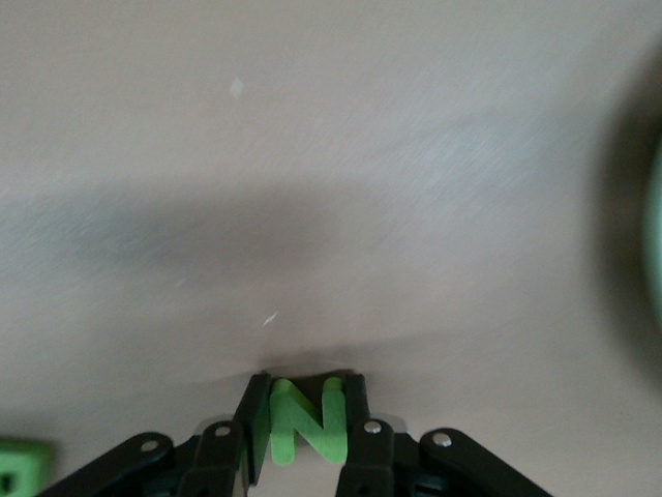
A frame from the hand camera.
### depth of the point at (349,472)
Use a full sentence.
Relative to the camera, the point at (349,472) sits at a depth of 3.5 in.

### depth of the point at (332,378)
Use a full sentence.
Relative to the camera, the point at (332,378) sits at a depth of 6.1 in.

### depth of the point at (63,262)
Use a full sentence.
Relative to the camera, the point at (63,262) sits at a depth of 5.9 in.

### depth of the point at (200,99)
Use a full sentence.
Relative to the camera, the point at (200,99) sits at a depth of 5.7 in.

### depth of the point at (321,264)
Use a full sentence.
Relative to the camera, the point at (321,264) sits at a depth of 6.1 in.

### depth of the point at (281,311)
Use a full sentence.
Relative to the camera, the point at (281,311) sits at a depth of 6.2 in.

